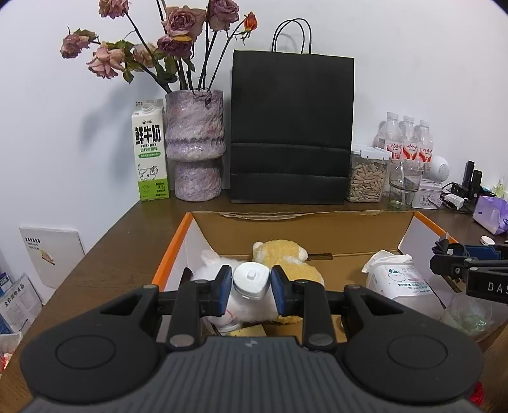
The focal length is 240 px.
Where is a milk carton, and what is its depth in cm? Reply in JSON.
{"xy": [147, 116], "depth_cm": 45.4}
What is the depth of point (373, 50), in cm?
46.2
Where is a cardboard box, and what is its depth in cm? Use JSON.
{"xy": [353, 235], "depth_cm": 31.1}
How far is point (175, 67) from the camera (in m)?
0.407
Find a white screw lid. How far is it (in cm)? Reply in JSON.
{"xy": [251, 277], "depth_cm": 14.6}
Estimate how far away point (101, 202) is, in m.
0.641
